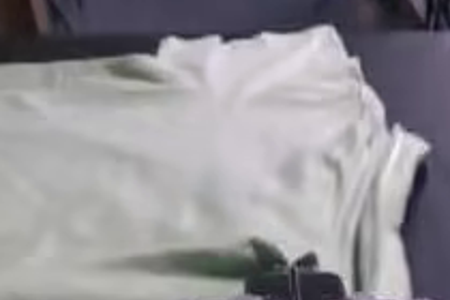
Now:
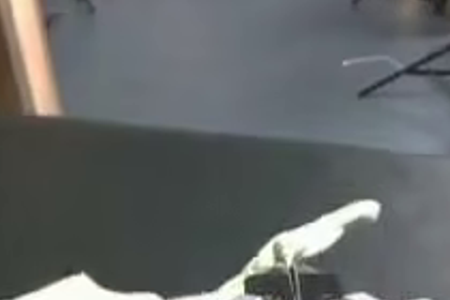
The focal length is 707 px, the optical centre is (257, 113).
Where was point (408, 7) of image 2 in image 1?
[365, 8]
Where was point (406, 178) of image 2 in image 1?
[378, 42]
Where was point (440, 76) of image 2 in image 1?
hidden
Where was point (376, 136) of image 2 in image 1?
hidden
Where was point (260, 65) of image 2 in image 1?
hidden
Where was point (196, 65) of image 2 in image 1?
hidden
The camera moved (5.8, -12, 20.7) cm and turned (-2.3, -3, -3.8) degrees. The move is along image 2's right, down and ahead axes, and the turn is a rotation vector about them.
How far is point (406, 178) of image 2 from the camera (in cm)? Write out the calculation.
Same point in image 1: (378, 42)
Lens distortion: small
With the camera's turn undone = (378, 42) rotated by (2.3, 3, 3.8) degrees = (423, 22)
Disparity in y = 22 - 178 = -156 px
Pixels from centre = 22 - 113 = -91 px
Depth = (focal length * move down - pixels from centre * move ahead) / disparity = (707 * (-12) - (-91) * 20.7) / (-156) = (-8484 - (-1883.7)) / (-156) = -6600.3 / (-156) = 42.3 cm
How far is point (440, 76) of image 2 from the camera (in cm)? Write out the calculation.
Same point in image 1: hidden, so can't triangulate
Estimated depth: about 247.1 cm
